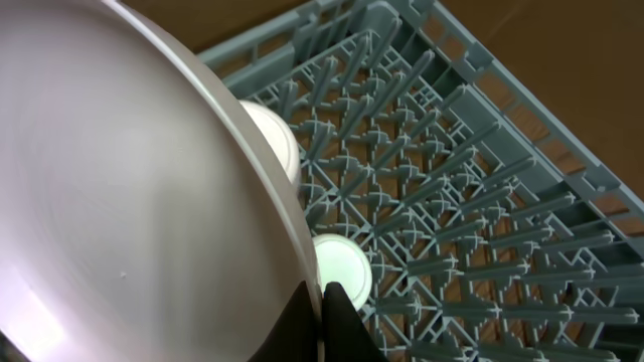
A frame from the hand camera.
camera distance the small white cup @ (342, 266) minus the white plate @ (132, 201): 9.2 centimetres.
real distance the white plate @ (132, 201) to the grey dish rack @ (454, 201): 34.6 centimetres.
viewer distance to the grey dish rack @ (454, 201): 38.5 centimetres.
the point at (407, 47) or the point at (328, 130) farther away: The point at (407, 47).
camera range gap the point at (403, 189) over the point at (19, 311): 22.4 centimetres.
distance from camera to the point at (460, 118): 42.1 centimetres.
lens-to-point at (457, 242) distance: 37.2 centimetres.
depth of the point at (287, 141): 27.8 centimetres.
